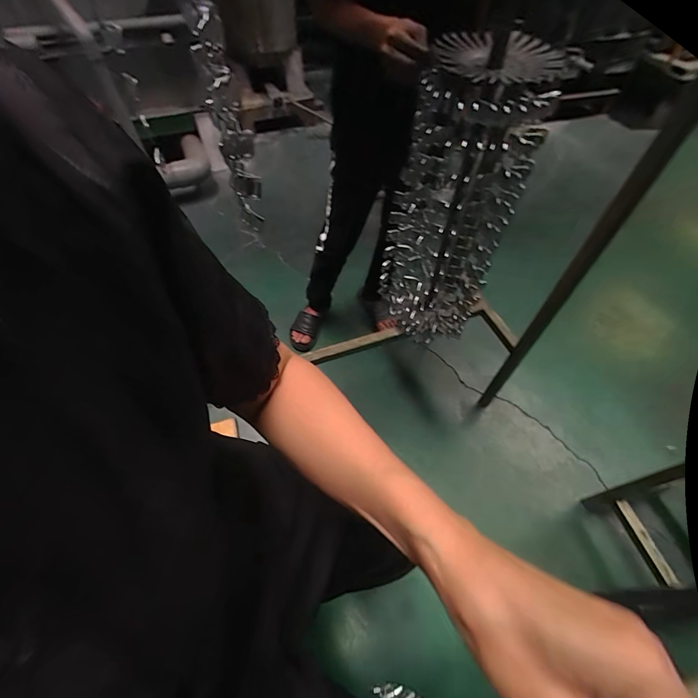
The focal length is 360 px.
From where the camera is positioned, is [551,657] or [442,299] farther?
[442,299]

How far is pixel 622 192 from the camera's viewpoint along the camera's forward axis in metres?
0.67

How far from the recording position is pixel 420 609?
3.263 feet

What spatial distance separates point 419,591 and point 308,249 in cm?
140.9

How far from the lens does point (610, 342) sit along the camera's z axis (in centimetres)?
166.5

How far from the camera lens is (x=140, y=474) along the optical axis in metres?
0.19

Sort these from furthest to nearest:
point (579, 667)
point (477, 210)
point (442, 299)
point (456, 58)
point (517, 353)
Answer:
point (517, 353)
point (442, 299)
point (477, 210)
point (456, 58)
point (579, 667)

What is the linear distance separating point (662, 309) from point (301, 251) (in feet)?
5.38

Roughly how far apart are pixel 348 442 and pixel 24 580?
0.571ft

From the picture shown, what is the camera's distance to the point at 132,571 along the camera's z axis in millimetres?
192

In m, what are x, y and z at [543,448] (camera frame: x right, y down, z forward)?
(0.658, 0.337, 1.235)

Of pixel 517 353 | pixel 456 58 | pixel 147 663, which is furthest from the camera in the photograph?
pixel 517 353

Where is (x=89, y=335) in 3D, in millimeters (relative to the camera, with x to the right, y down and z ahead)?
(-109, -6, 154)

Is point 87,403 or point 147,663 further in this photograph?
point 147,663

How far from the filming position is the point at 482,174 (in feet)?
2.14

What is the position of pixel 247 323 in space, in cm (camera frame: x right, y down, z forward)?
(-6.9, -1.8, 24.9)

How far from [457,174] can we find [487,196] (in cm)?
8.3

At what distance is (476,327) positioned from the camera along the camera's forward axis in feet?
5.60

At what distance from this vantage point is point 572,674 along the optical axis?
141mm

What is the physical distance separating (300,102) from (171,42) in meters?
0.88

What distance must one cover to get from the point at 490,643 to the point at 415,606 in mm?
1038

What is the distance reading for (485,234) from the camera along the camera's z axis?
2.504 ft

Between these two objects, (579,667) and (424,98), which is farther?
(424,98)
